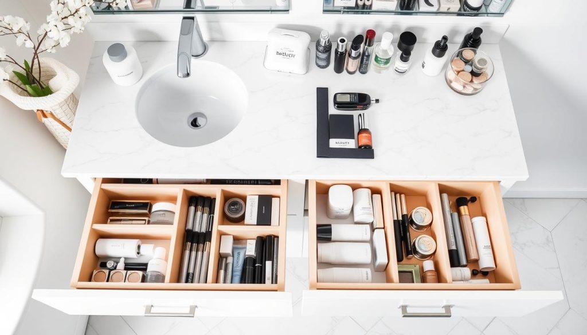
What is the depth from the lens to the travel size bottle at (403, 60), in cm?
123.0
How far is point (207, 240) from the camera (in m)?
1.176
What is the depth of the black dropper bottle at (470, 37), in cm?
119.9
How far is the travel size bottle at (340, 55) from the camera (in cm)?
121.4
